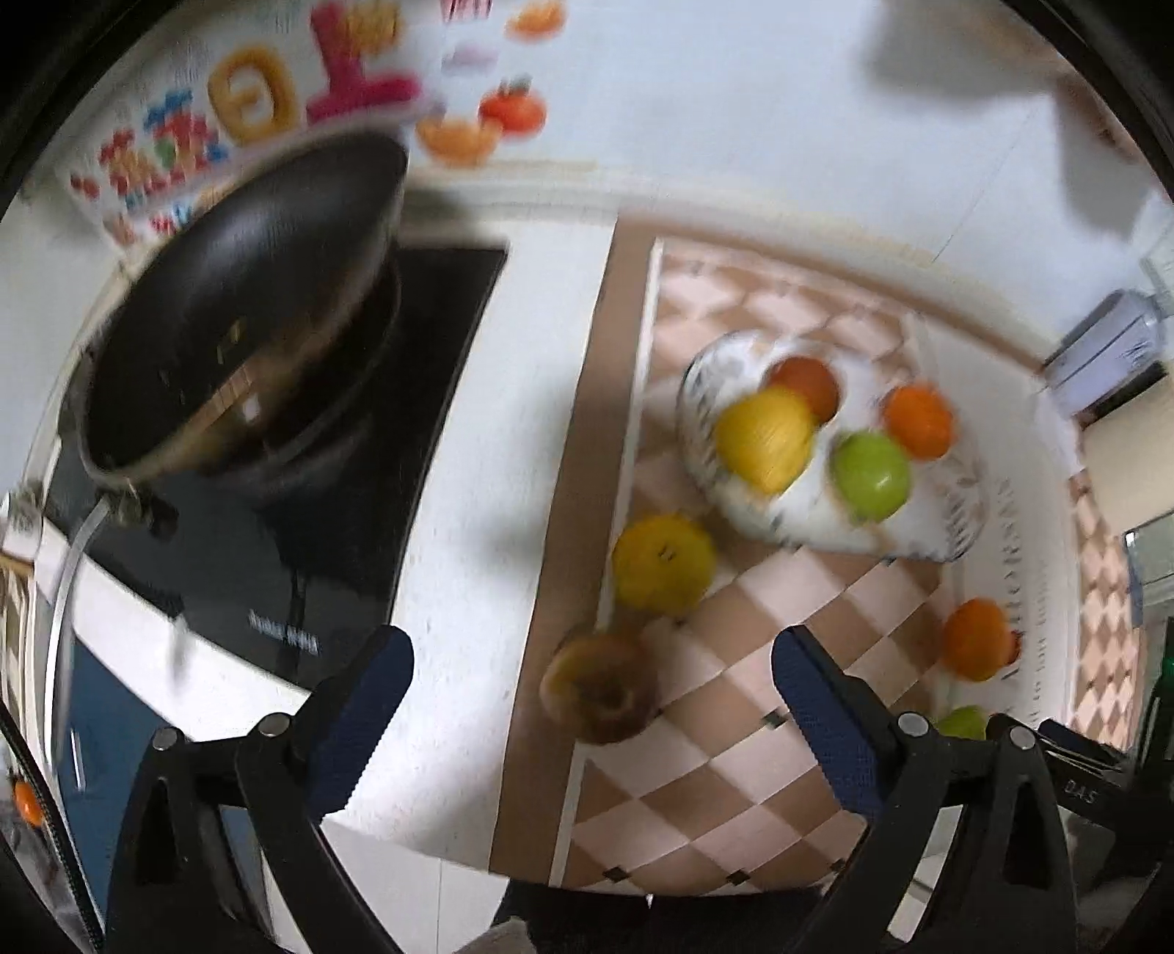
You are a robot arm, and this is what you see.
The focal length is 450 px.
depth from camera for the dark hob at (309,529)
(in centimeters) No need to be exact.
Estimated at 28 cm.
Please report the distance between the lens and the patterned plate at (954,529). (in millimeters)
Roughly 272 mm from the viewpoint.
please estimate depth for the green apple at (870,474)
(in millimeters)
I'd say 252 mm.
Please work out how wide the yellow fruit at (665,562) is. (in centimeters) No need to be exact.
roughly 6 cm
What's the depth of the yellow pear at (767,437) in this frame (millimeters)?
Around 241 mm.
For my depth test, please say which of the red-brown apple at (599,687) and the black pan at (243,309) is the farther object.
The more distant is the black pan.
